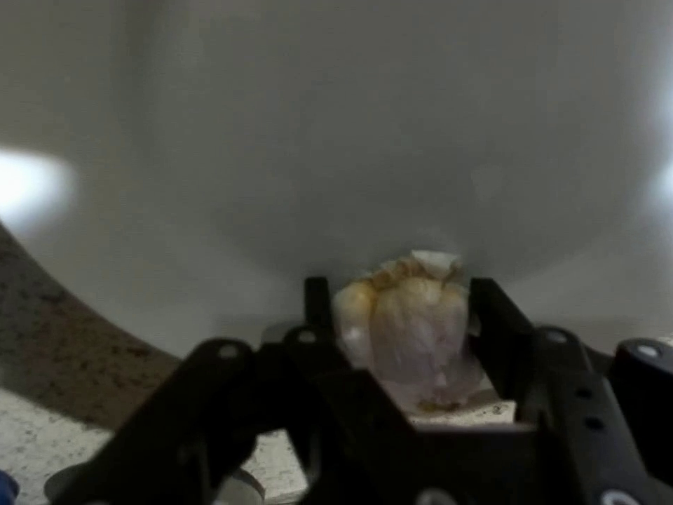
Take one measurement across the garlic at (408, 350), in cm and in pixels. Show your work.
Actual size ≈ 4.5 cm
Edges: (393, 260), (418, 410)
Size in the image = √((418 − 393)² + (410 − 260)²) = 152 px
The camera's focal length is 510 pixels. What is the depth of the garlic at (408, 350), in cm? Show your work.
Distance = focal length × actual size ÷ size in the image = 510 × 4.5 ÷ 152 = 15.1 cm
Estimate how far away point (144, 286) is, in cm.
14.9
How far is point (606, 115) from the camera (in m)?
0.125
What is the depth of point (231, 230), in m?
0.146
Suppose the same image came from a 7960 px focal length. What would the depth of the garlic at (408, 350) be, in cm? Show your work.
Distance = focal length × actual size ÷ size in the image = 7960 × 4.5 ÷ 152 = 235.7 cm
